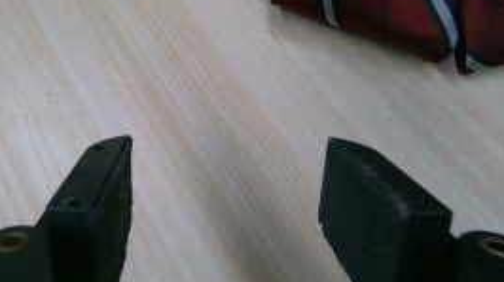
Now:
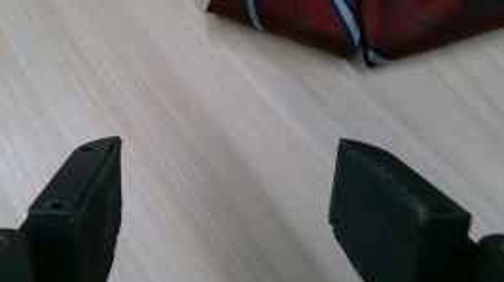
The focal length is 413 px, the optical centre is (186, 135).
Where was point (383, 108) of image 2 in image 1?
[478, 124]
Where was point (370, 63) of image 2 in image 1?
[466, 70]
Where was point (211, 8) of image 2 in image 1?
[277, 0]
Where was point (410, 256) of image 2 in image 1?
on the gripper
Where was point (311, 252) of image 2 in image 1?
out of view
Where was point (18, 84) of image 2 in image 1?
[54, 79]
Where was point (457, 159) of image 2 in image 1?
out of view
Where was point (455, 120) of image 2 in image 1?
out of view
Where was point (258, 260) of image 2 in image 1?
out of view
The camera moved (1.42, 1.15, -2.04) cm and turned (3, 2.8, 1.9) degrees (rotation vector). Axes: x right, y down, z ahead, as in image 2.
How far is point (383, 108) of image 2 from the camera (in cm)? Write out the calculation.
In image 1: (478, 124)
Lens distortion: small
Without the rotation = (478, 124) rotated by (-3, -2.8, -1.9) degrees = (448, 137)
Shift in x = 448 - 383 = 65 px
Pixels from centre = 448 - 186 = 262 px
Depth = (focal length * move right - pixels from centre * move ahead) / shift = (413 * 1.42 - 262 * (-2.04)) / 65 = (586.46 - (-534.48)) / 65 = 1120.94 / 65 = 17.2 cm
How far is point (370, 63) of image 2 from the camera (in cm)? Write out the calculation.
In image 1: (466, 70)
Lens distortion: small
Without the rotation = (466, 70) rotated by (-3, -2.8, -1.9) degrees = (434, 85)
Shift in x = 434 - 370 = 64 px
Pixels from centre = 434 - 186 = 248 px
Depth = (focal length * move right - pixels from centre * move ahead) / shift = (413 * 1.42 - 248 * (-2.04)) / 64 = (586.46 - (-505.92)) / 64 = 1092.38 / 64 = 17.1 cm
